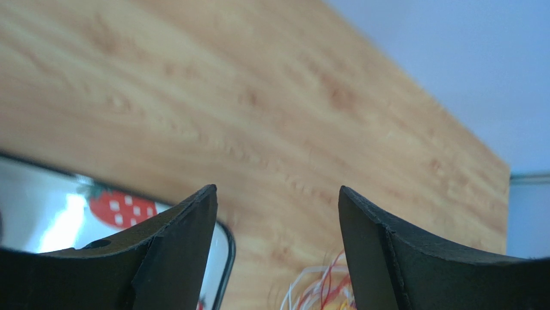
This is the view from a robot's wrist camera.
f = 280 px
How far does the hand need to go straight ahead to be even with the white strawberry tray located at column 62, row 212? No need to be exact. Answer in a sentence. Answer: Only counting the approach direction, the white strawberry tray located at column 62, row 212 is forward of the fingertip plane by 5 cm.
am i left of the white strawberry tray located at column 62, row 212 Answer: Nope
